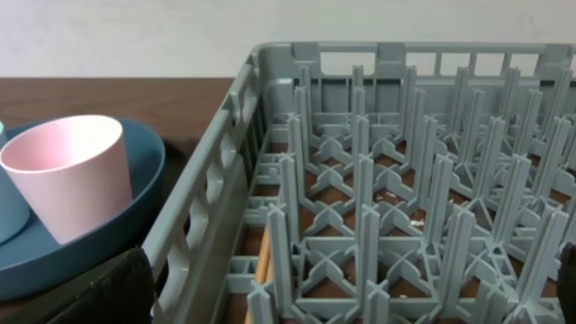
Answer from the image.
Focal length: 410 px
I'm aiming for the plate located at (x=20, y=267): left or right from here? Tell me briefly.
Hmm, left.
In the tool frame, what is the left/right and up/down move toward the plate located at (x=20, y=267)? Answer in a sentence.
It's 0.20 metres to the left and 0.11 metres down.
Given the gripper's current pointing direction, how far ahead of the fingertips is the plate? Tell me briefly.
Roughly 0.12 metres.
